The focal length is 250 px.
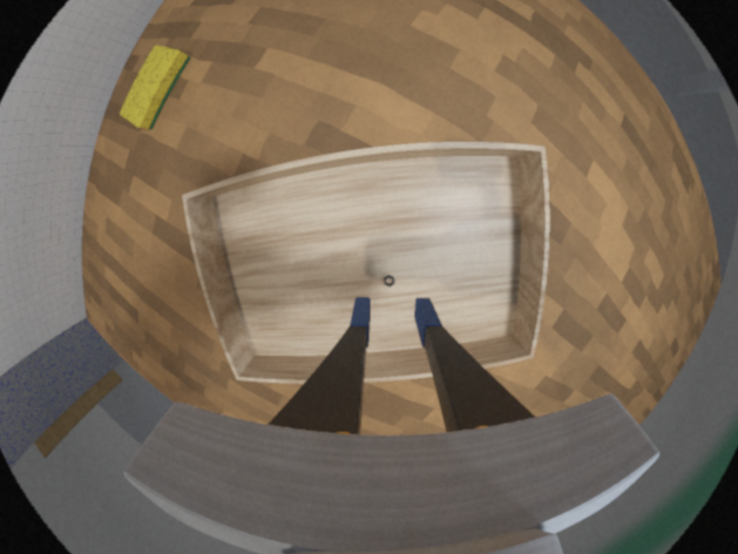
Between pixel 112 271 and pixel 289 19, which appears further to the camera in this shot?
pixel 112 271

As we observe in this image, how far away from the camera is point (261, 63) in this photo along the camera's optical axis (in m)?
0.175

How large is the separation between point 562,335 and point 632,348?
220 millimetres

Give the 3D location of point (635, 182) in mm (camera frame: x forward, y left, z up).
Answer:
(180, -348, 123)

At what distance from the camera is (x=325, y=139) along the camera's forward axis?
20.0 cm

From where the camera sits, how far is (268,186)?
0.697 feet

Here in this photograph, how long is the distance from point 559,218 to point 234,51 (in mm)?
393

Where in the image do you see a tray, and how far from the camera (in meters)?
(369, 231), 0.222 meters

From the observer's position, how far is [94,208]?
0.226m

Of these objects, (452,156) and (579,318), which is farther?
(579,318)

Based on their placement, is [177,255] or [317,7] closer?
[317,7]

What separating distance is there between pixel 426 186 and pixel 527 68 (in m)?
0.182

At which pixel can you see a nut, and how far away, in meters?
(386, 283), 0.232 meters

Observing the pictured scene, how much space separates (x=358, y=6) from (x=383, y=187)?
0.677 ft

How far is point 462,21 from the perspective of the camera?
14.9 cm

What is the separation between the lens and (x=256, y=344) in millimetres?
267

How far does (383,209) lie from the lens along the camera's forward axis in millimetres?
215

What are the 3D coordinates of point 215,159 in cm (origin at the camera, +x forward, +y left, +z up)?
(20.7, 15.8, 12.1)

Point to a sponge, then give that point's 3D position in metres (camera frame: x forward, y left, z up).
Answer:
(157, 90), at (0.159, 0.242, 0.213)

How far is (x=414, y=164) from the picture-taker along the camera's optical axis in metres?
0.202
